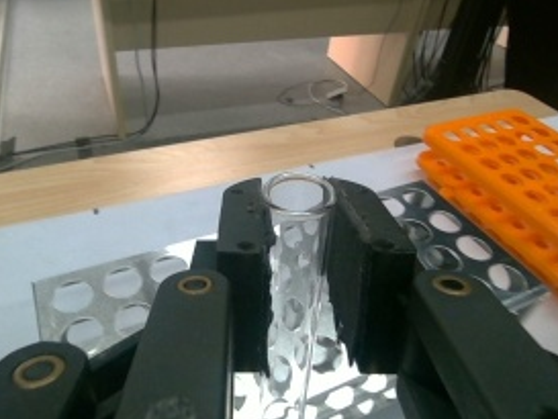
Input: is the spot at pixel (15, 258) nearer to camera compared to the spot at pixel (387, 54)
Output: Yep.
Input: How far would I have to move to get from the spot at pixel (356, 86) to the spot at pixel (15, 258) in a straight line?
Output: 1.91 m
Input: Guess how far the spot at pixel (356, 86) is from the lens.
Output: I'd say 2.05 m.
